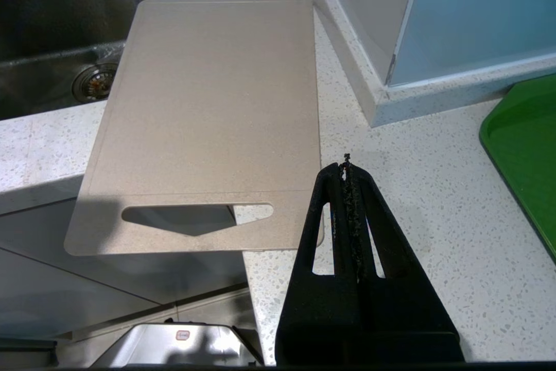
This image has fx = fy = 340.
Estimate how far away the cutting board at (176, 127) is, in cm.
38.2
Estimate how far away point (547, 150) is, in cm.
37.0
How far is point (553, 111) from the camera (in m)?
0.392
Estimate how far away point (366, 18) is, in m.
0.350
